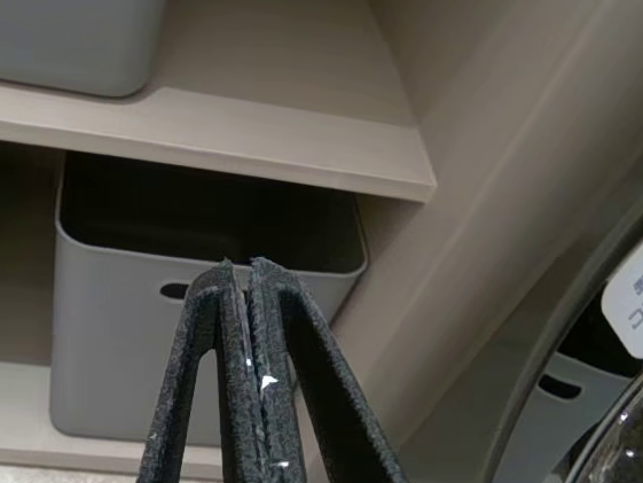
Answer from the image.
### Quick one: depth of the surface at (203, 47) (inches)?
23.0in

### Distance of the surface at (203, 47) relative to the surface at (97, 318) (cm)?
23.6cm

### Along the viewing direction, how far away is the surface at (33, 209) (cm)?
95.6cm

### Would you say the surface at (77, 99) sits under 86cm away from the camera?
yes

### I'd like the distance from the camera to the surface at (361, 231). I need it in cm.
65.2cm

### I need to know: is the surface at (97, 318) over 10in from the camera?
yes

